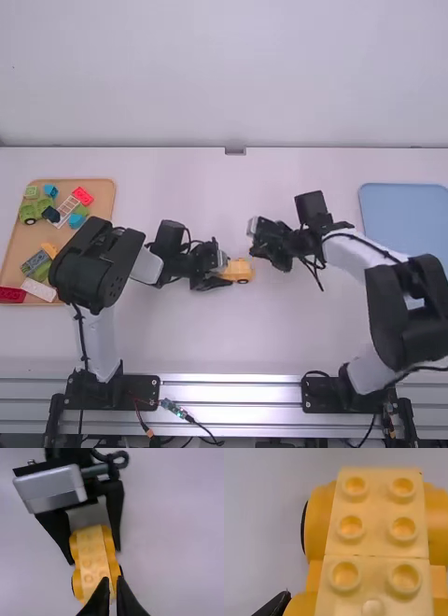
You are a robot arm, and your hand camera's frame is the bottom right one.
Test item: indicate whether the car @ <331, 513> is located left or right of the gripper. left
